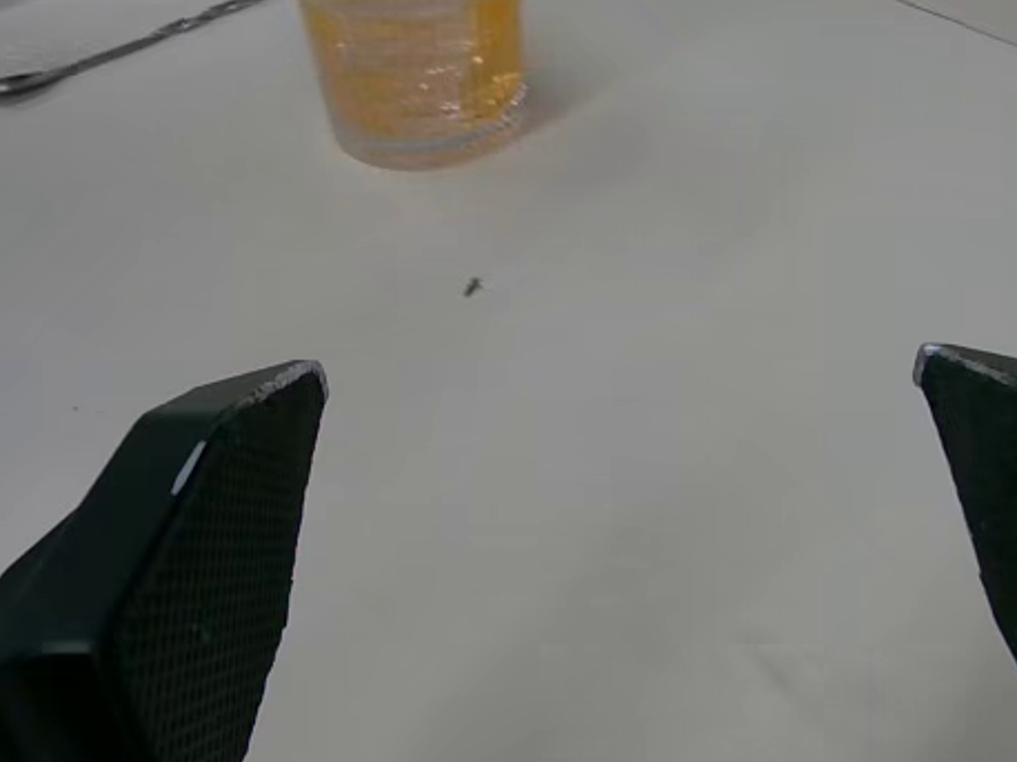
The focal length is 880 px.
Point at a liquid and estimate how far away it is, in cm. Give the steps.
Pixel: (414, 29)
Edge pixels: (317, 59), (521, 50)
Size in the image = √((521 − 317)² + (59 − 50)²) = 204 px
Real size ≈ 6.2 cm
Depth = focal length × real size / size in the image = 880 × 6.2 / 204 = 26.7 cm
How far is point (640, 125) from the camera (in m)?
0.28
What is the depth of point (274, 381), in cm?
8.9
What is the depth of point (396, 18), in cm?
24.3
